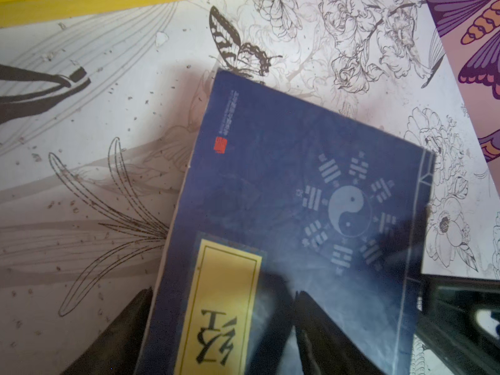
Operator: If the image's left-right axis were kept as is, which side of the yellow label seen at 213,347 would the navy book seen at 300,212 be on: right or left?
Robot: Right
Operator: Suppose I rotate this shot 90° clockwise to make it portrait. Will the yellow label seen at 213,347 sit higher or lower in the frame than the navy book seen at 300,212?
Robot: Higher
